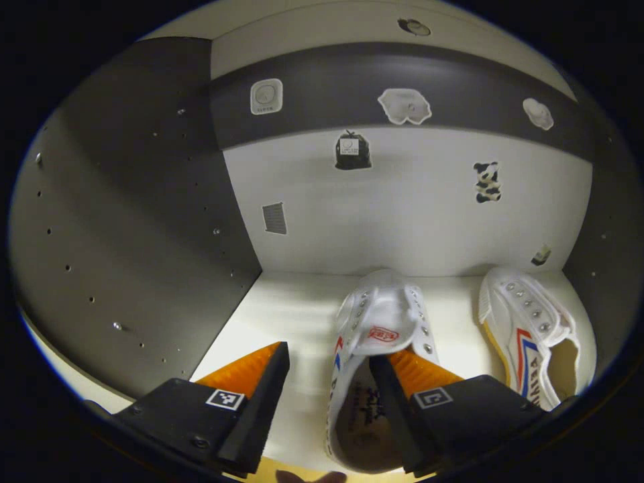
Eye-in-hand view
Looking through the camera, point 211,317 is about 203 mm away.
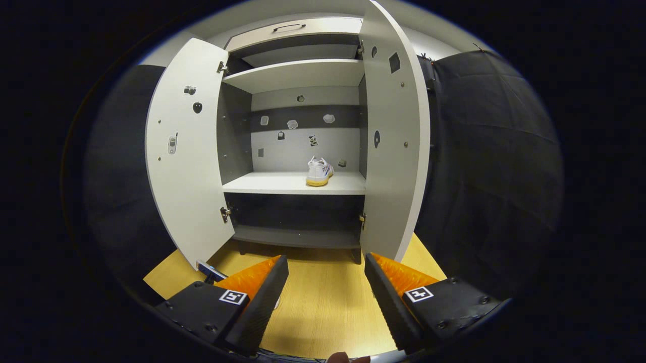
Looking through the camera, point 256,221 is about 623 mm away.
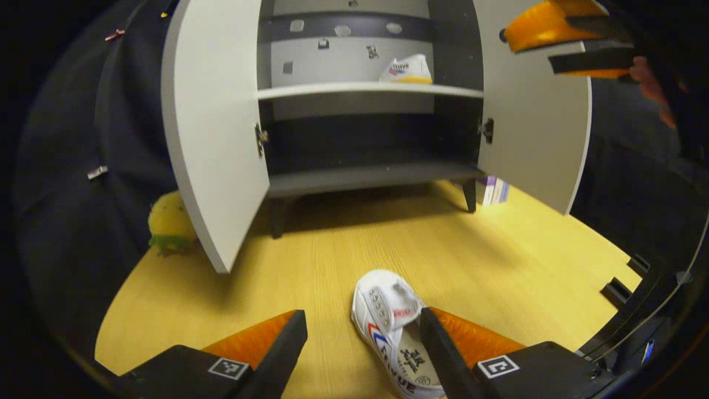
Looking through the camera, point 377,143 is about 711 mm away.
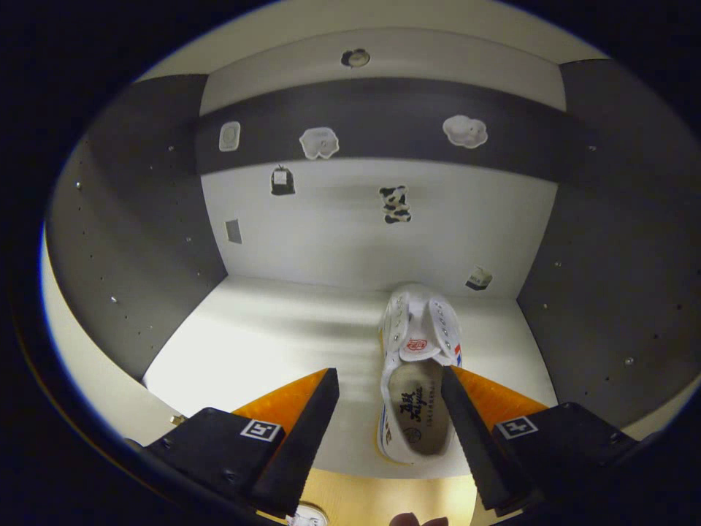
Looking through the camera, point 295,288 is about 354 mm away.
